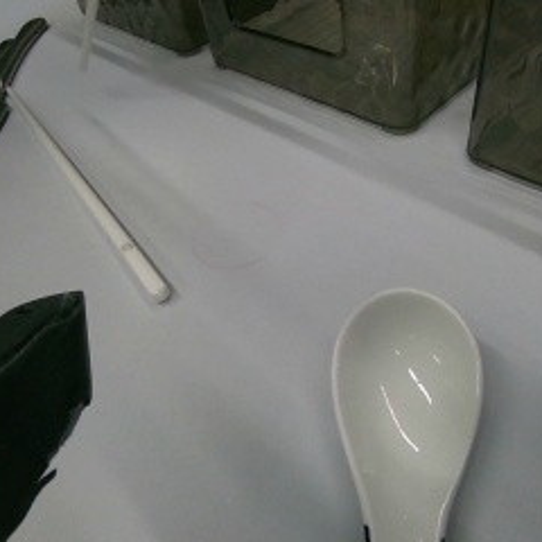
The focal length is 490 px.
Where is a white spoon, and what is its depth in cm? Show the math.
Position in the image: (407, 396)
Edge pixels: (335, 415), (479, 415)
Apparent size = 479 − 335 = 144 px
True size ≈ 4.0 cm
Distance from the camera = focal length × true size ÷ apparent size = 490 × 4.0 ÷ 144 = 13.6 cm
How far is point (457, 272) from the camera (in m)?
0.179
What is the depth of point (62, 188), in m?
0.256
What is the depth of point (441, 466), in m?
0.137
